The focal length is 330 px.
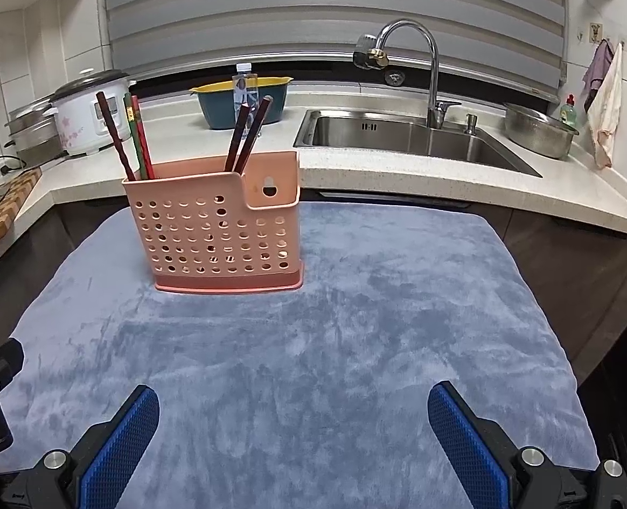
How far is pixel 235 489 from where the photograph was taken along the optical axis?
0.637ft

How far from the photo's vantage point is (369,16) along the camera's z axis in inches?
34.80

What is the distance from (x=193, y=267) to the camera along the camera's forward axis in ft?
1.183

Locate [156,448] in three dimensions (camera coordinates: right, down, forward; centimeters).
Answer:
(-12.7, 15.4, 21.5)

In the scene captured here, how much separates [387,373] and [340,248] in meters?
0.204

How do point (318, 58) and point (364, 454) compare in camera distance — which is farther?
point (318, 58)

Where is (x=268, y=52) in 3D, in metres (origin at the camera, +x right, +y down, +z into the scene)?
(-0.139, -0.688, 0.972)

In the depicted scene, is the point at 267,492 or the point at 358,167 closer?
the point at 267,492

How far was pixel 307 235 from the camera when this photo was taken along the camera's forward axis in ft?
1.565

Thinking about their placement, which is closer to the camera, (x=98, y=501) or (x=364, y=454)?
(x=98, y=501)

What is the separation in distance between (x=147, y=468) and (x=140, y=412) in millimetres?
177

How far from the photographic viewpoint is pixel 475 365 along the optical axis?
278 millimetres

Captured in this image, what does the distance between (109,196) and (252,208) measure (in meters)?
0.476

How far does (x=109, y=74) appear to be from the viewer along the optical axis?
715 millimetres

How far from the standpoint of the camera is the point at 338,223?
50.5cm

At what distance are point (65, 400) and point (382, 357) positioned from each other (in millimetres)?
318

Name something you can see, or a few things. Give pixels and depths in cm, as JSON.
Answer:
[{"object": "blue bowl", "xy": [217, 110], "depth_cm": 77.9}, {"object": "sink", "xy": [410, 136], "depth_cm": 99.0}, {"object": "steel bowl", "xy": [540, 130], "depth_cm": 77.6}]

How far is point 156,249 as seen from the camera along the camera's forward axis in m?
0.353
